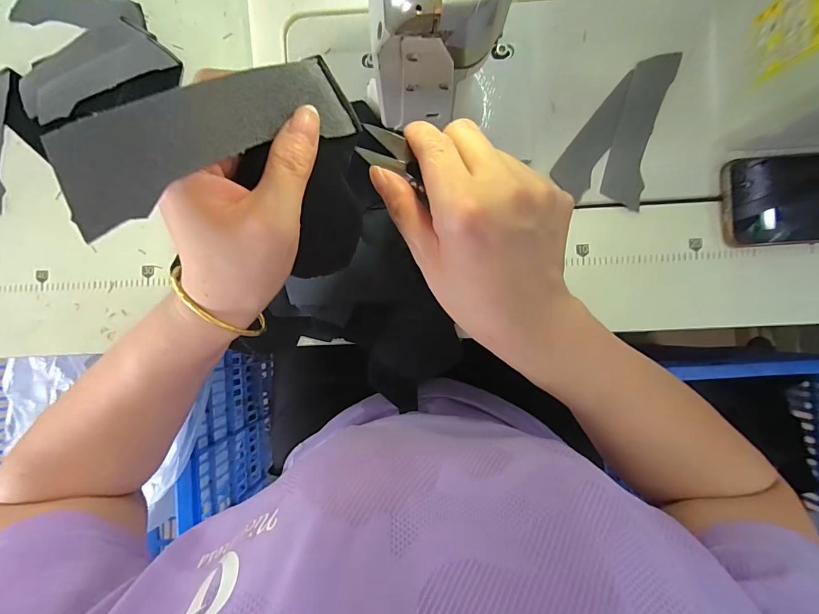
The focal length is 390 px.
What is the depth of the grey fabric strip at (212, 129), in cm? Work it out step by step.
Opposite edges: (61, 190), (333, 79)
Real size ~ 12.8 cm
Size in the image = sqrt((333 - 61)**2 + (190 - 79)**2) = 294 px
Distance = focal length * real size / size in the image = 390 * 12.8 / 294 = 17.0 cm
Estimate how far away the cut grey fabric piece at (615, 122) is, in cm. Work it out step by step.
Opposite edges: (676, 52), (631, 211)
Real size ~ 14.5 cm
Size in the image = sqrt((676 - 631)**2 + (211 - 52)**2) = 165 px
Distance = focal length * real size / size in the image = 390 * 14.5 / 165 = 34.3 cm
